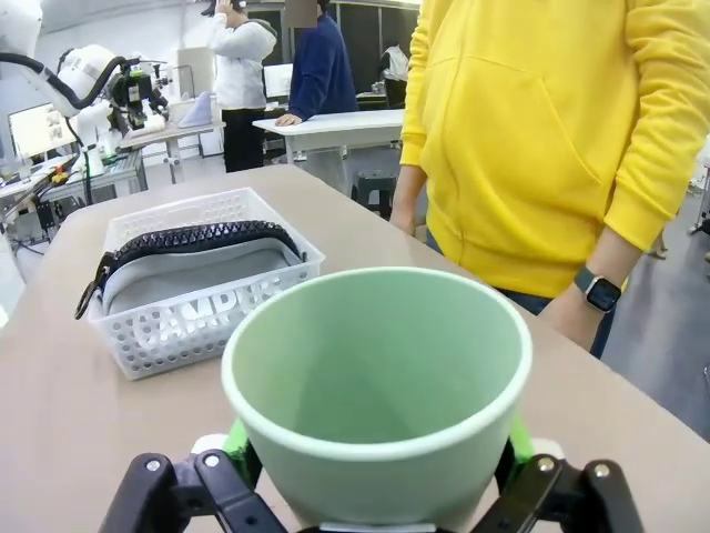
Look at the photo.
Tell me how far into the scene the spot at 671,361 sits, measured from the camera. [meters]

1.326 meters or so.

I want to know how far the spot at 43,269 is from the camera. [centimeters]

Roughly 53.0 centimeters.

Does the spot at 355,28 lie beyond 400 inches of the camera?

Nope

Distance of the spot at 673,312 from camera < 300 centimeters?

Yep

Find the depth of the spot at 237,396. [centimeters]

The camera is 8.7 centimeters from the spot at 237,396.

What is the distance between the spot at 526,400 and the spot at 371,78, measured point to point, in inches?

My estimate is 227.3 inches.

